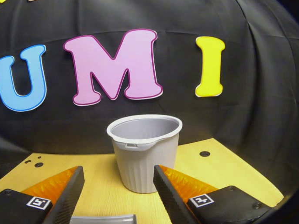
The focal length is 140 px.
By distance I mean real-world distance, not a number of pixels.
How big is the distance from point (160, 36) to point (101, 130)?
47.0 centimetres

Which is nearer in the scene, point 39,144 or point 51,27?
point 51,27

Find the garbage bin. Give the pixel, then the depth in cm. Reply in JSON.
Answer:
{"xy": [144, 152], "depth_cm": 29.7}

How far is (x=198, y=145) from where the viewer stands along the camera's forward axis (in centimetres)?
66.0

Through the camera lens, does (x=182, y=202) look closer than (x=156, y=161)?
Yes

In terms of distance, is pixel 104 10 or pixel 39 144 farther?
pixel 39 144

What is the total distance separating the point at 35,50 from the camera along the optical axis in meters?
0.338

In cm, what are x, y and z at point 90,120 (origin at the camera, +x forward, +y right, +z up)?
(50.2, -22.6, -3.8)

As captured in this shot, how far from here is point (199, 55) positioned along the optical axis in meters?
0.497

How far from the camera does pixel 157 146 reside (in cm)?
29.9

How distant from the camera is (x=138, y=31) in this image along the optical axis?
1.361 feet

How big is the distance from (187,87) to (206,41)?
24.2 centimetres

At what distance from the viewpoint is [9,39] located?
0.272 m

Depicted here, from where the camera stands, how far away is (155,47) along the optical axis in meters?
0.450

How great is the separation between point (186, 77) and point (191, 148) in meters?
0.369

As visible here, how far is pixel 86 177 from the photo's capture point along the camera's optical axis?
0.450m

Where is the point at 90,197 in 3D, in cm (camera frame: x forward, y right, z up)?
(34.3, -16.8, -32.3)

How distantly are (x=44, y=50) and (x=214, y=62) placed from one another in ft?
2.220
